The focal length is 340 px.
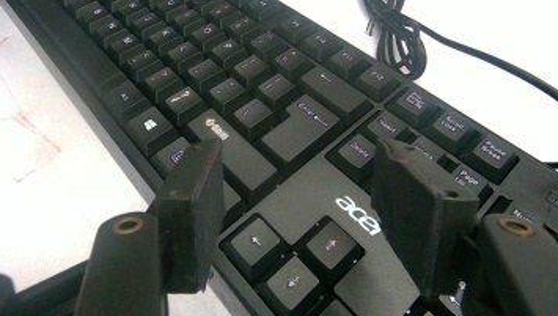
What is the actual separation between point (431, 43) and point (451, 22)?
0.106 feet

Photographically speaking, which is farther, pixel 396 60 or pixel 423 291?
pixel 396 60

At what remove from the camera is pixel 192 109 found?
0.156m

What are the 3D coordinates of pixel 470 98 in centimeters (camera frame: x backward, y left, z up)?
(-19.4, -10.8, 3.4)

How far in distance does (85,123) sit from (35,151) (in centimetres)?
2.7

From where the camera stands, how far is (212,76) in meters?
0.167

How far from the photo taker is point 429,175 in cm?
7.7

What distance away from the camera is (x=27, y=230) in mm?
142

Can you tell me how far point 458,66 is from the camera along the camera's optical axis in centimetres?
20.9

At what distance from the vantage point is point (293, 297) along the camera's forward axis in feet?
0.371

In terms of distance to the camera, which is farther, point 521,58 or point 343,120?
point 521,58

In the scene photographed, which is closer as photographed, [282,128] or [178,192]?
[178,192]

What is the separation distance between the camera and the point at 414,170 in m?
0.079

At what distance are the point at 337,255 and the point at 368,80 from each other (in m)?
0.087

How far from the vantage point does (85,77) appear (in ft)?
0.562

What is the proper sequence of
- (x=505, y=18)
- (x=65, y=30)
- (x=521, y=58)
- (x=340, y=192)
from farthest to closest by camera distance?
(x=505, y=18) > (x=521, y=58) > (x=65, y=30) > (x=340, y=192)

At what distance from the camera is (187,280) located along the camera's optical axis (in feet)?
0.240

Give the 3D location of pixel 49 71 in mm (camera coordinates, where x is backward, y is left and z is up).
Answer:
(-197, 137, 52)

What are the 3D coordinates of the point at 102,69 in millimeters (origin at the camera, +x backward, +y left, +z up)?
(-172, 91, 46)

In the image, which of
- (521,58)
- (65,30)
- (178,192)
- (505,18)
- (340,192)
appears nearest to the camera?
(178,192)

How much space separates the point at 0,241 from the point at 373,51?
0.217 m

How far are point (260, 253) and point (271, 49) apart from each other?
0.107 meters

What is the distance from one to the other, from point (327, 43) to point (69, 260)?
0.515 ft
